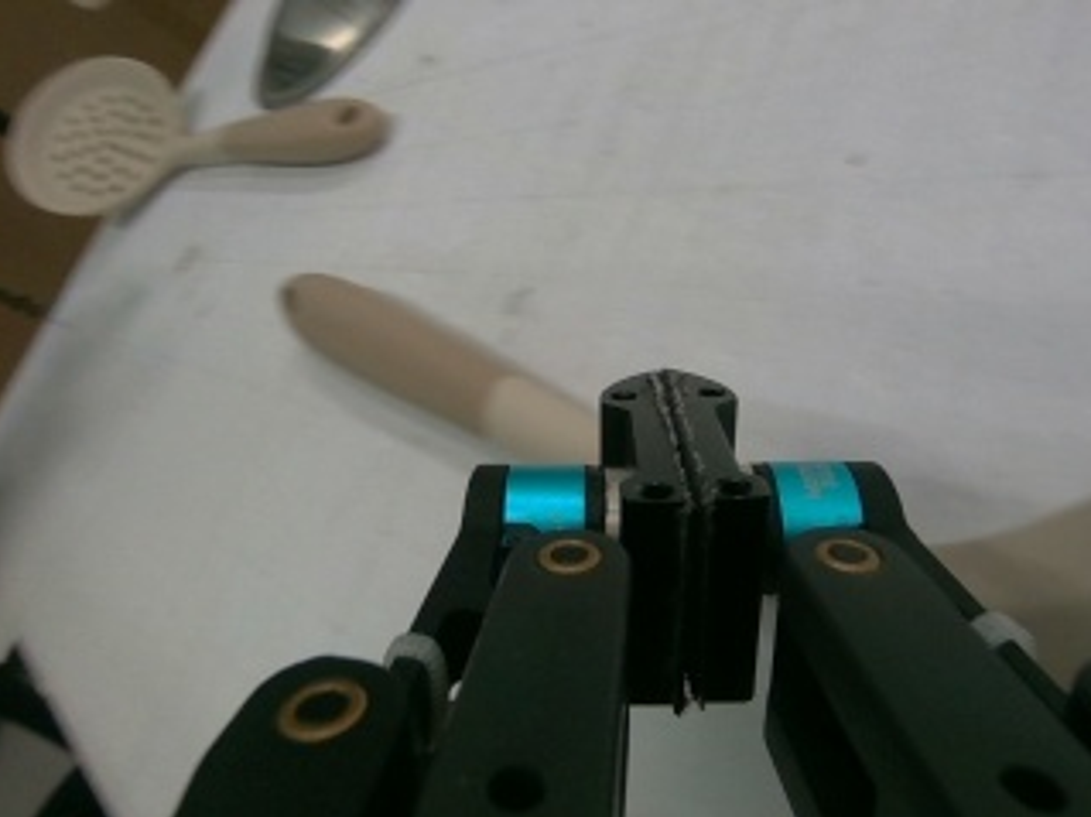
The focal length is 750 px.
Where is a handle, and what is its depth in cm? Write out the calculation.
Pixel: (425, 367)
Edge pixels: (421, 409), (459, 333)
Size in the image = √((459 − 421)² + (409 − 333)²) = 85 px
True size ≈ 2.1 cm
Distance = focal length × true size ÷ size in the image = 750 × 2.1 ÷ 85 = 18.5 cm
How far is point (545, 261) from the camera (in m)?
0.18
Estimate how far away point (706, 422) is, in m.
0.09
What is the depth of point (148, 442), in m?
0.29
